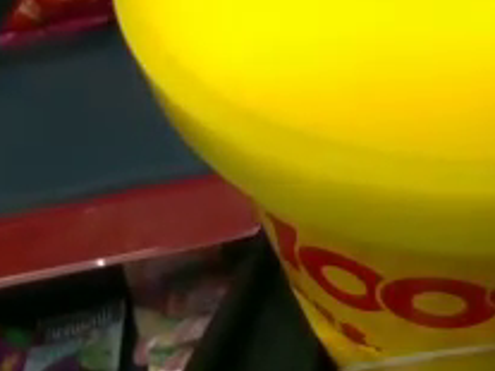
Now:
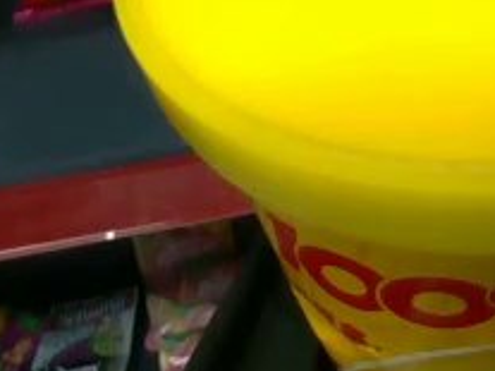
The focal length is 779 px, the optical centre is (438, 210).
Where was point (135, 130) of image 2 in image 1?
[121, 157]
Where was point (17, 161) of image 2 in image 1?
[3, 191]
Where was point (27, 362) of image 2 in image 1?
out of view
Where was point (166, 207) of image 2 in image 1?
[153, 234]
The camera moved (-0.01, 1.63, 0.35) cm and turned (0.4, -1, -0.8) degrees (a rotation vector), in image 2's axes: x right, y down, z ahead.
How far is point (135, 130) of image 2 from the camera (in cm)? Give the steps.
Same point in image 1: (121, 157)
Lens distortion: small
Without the rotation = (121, 157) rotated by (-0.4, 1, 0.8) degrees = (138, 159)
Parallax in y = 159 − 130 = 29 px
Pixels from centre = 159 − 210 = -51 px
Depth = (focal length × move down − pixels from centre × move ahead) ÷ parallax = (779 × 1.63 − (-51) × 0.35) ÷ 29 = (1269.77 − (-17.85)) ÷ 29 = 1287.62 ÷ 29 = 44.4 cm
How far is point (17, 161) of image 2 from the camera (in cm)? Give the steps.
Same point in image 1: (3, 191)
Lens distortion: small
Without the rotation = (3, 191) rotated by (-0.4, 1, 0.8) degrees = (21, 191)
Parallax in y = 191 − 161 = 30 px
Pixels from centre = 191 − 210 = -19 px
Depth = (focal length × move down − pixels from centre × move ahead) ÷ parallax = (779 × 1.63 − (-19) × 0.35) ÷ 30 = (1269.77 − (-6.65)) ÷ 30 = 1276.42 ÷ 30 = 42.5 cm
